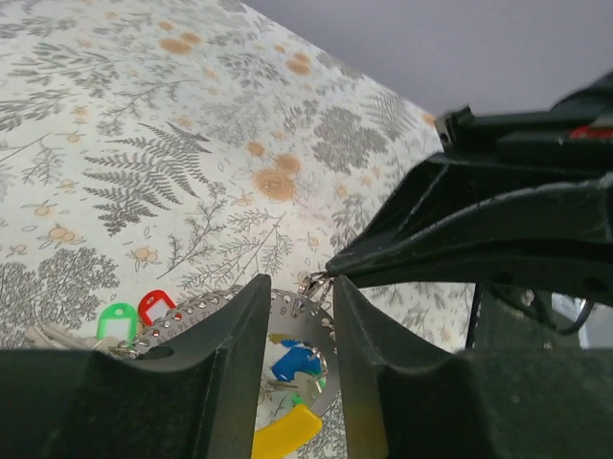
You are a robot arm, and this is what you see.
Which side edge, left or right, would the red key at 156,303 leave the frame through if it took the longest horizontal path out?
right
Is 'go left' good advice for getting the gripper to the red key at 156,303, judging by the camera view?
yes
